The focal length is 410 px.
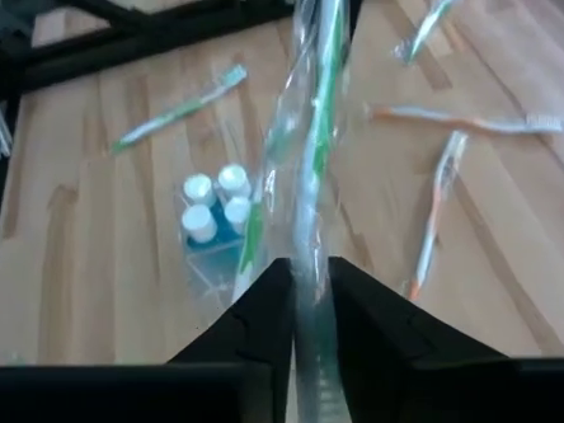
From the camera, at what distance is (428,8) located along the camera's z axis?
0.531 metres

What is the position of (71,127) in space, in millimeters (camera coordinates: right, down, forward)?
(-269, -107, 524)

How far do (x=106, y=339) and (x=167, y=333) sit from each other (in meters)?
0.058

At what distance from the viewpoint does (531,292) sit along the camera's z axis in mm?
339

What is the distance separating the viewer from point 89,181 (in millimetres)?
474

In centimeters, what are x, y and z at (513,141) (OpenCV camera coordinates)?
(23.1, -7.0, 41.3)

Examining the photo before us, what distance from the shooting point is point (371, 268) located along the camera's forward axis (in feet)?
1.217

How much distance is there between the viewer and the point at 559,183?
0.383m

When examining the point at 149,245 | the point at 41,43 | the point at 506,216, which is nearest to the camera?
the point at 506,216

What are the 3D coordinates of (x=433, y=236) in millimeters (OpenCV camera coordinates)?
(136, 23, 374)

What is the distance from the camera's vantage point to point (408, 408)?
0.203ft

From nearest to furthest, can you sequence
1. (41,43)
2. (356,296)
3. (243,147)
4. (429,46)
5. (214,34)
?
(356,296)
(243,147)
(429,46)
(214,34)
(41,43)

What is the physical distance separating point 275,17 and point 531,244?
0.425 m

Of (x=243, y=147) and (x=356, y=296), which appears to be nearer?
(x=356, y=296)

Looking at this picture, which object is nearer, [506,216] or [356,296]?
[356,296]

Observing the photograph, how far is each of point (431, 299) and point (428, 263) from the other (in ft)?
0.105

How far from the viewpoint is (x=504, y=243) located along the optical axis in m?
0.363

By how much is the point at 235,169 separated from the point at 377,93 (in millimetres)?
227

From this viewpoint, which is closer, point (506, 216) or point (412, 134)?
point (506, 216)

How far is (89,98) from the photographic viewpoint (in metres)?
0.548

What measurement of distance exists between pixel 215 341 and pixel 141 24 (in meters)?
0.563

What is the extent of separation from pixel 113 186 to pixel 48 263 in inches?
4.15

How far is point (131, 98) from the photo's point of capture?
21.01 inches
